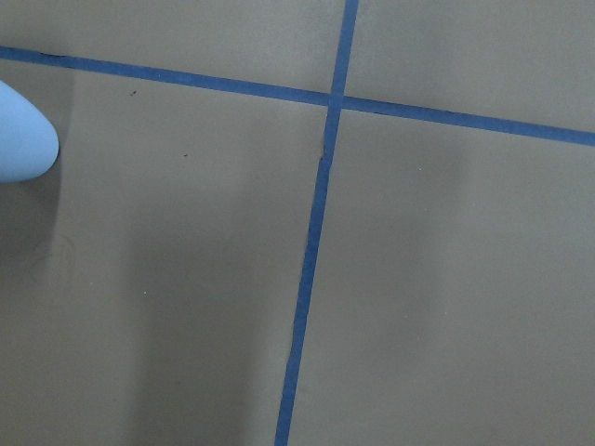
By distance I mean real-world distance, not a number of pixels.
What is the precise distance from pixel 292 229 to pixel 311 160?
5.6 cm

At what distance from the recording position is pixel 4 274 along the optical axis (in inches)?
13.41

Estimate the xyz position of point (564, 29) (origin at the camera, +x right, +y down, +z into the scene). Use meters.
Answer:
(0.210, -0.152, 0.338)

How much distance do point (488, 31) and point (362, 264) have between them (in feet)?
0.69

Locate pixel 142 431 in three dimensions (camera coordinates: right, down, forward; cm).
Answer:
(-12.2, 16.5, 33.7)

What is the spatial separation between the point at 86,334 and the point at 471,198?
0.32m

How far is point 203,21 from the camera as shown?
0.34 m

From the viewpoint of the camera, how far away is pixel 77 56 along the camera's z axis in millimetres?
343

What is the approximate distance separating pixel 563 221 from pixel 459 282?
3.70 inches

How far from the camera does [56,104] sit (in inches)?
13.48

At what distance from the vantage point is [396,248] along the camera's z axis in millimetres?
337

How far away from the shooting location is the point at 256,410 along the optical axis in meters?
0.34

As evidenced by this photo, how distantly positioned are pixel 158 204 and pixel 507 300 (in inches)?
11.14

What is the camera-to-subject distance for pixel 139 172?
1.116 ft

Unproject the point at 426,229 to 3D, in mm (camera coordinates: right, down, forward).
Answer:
(100, 6, 336)

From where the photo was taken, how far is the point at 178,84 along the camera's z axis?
341mm

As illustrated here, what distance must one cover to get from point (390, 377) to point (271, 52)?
0.27 metres

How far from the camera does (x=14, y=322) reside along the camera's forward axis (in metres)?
0.34
